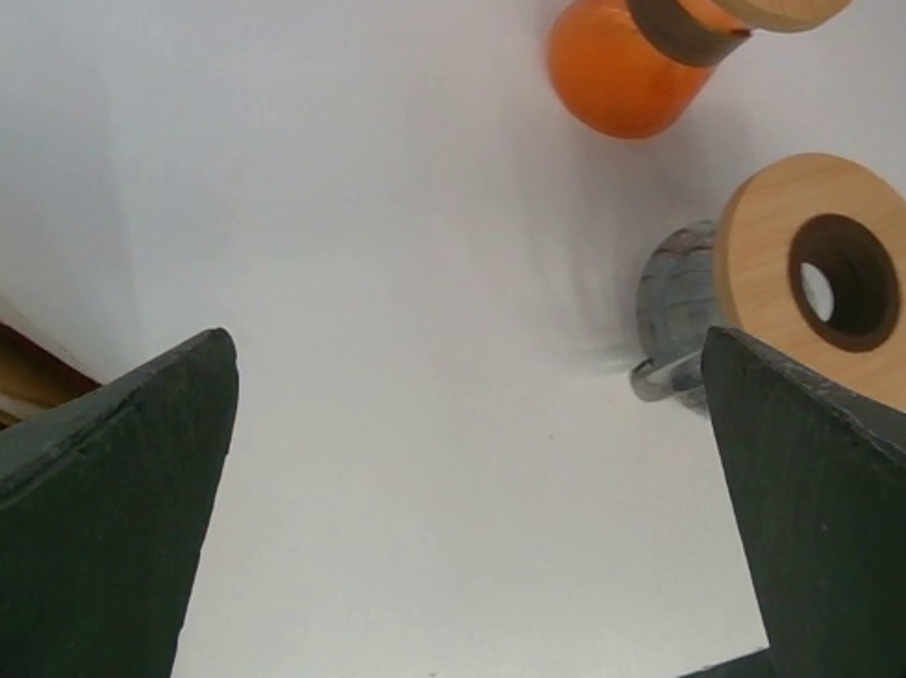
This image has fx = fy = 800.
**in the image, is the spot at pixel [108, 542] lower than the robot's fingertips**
yes

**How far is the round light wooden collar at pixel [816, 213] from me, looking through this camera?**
34.8 centimeters

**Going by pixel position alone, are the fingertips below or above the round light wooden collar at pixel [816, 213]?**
below

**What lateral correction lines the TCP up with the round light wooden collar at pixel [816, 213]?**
right by 15.0 centimeters

